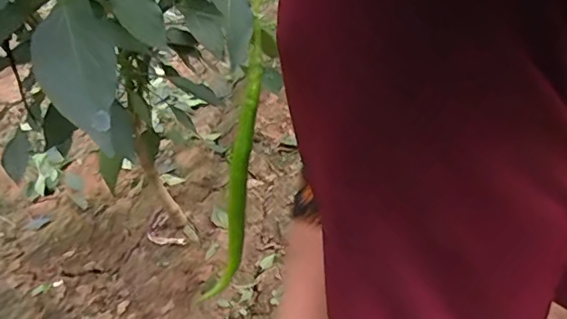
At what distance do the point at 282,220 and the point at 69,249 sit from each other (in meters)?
0.393

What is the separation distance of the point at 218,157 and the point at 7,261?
1.438 feet

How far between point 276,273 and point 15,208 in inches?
24.54

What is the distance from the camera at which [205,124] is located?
3.969 feet

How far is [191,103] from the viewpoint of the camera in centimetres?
133.2

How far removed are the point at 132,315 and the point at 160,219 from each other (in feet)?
0.667

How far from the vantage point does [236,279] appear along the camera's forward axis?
2.454ft

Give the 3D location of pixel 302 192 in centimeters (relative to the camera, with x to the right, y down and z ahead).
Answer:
(1.6, 2.9, 43.7)

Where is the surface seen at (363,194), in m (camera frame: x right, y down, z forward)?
(0.030, 0.013, 0.188)

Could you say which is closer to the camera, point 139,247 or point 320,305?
point 320,305

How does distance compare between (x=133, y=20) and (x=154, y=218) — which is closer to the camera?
(x=133, y=20)

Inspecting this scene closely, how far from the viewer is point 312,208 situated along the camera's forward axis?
0.426 m

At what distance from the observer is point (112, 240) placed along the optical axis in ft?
2.974

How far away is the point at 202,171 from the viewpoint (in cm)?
101.6

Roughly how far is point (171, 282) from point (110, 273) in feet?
0.436

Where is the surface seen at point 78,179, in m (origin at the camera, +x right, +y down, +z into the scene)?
(-0.441, 0.044, 1.093)

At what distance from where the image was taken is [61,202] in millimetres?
1044

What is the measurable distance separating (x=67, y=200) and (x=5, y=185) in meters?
0.171

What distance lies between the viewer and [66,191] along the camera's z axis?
106.9 cm

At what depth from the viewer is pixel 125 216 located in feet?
3.128

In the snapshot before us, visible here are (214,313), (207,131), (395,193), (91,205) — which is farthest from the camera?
(207,131)

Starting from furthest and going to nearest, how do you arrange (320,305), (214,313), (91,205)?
(91,205) > (214,313) > (320,305)
